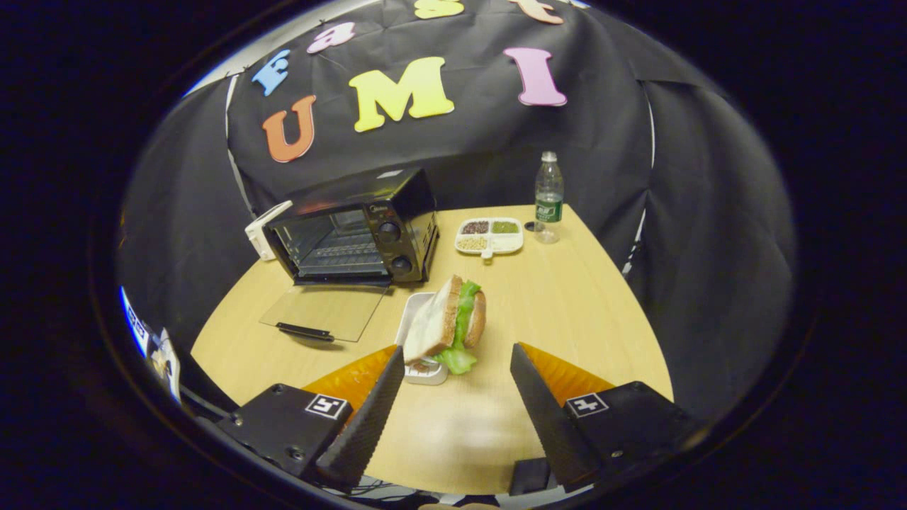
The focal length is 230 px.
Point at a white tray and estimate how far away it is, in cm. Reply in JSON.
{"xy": [502, 243], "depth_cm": 51.6}
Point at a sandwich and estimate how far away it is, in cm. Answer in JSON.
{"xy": [448, 321], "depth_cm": 20.6}
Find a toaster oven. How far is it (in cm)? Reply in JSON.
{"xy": [354, 234], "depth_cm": 56.4}
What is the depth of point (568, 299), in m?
0.35
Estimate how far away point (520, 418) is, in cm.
19.7
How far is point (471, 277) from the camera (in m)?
0.44
